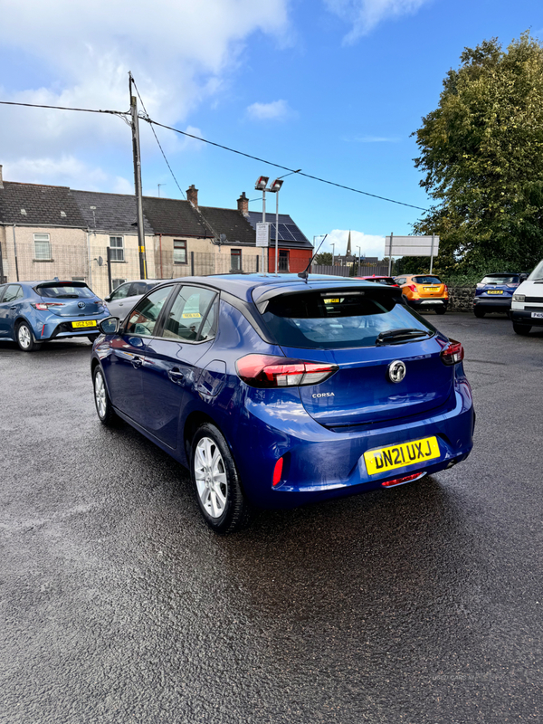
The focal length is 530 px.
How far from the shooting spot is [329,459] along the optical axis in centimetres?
277

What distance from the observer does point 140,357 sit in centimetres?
421

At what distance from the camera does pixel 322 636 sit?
91.0 inches

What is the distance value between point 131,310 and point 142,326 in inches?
18.3

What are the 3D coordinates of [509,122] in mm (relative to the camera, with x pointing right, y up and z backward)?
(11880, 11925, -26156)

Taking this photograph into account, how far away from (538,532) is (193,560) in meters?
2.10

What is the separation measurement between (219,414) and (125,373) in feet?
6.13

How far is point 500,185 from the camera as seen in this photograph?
2655cm

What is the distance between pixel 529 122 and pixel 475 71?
7.82 m

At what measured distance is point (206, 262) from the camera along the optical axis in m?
36.8

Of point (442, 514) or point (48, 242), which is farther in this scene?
point (48, 242)

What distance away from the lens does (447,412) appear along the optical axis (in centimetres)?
325

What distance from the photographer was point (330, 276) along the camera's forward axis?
400 cm

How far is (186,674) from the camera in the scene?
82.2 inches

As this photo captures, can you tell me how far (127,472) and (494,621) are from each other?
9.45 ft

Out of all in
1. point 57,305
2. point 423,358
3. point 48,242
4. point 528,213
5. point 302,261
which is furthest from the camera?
point 302,261

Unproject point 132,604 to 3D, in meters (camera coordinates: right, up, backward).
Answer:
(-0.67, -1.17, -2.54)

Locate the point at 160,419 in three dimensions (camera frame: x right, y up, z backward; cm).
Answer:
(-82, -42, -388)

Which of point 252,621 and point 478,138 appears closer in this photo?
point 252,621

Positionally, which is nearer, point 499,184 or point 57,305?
point 57,305

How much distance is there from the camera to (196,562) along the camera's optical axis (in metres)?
2.90

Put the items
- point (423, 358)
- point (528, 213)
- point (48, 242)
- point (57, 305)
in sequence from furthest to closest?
1. point (48, 242)
2. point (528, 213)
3. point (57, 305)
4. point (423, 358)

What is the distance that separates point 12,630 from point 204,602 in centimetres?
86
